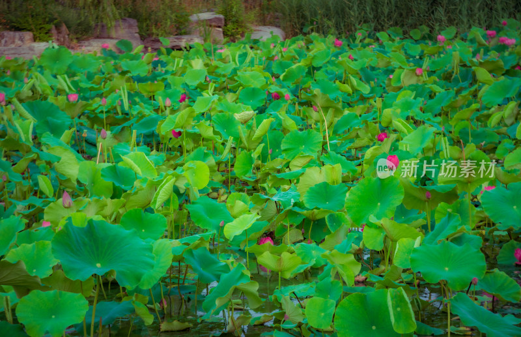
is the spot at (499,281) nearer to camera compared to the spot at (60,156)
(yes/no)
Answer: yes
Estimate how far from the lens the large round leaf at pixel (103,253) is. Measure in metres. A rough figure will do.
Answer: The range from the camera to the large round leaf at pixel (103,253) is 3.8 meters.
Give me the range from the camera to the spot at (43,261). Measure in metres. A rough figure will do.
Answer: Along the camera's viewing axis, the spot at (43,261) is 4.0 meters out.
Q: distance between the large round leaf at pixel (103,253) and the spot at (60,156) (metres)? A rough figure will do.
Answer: The 3D distance between the large round leaf at pixel (103,253) and the spot at (60,156) comes to 1.3 meters.
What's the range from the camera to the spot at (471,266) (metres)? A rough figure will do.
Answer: The scene depth at the spot at (471,266) is 3.9 meters.
